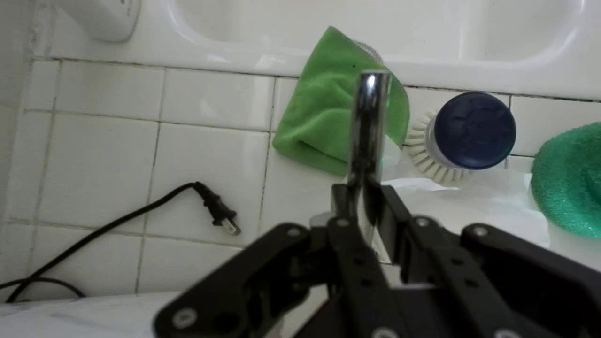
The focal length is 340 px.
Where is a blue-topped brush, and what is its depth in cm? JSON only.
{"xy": [474, 130], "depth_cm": 25.1}
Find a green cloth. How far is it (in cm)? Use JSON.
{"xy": [324, 117], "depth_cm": 31.3}
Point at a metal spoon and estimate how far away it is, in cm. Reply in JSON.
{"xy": [369, 121], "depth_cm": 16.9}
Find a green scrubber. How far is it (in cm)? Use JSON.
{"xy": [570, 180], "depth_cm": 28.1}
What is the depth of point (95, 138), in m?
0.346
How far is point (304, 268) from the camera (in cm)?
12.0
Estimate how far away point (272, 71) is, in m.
0.340
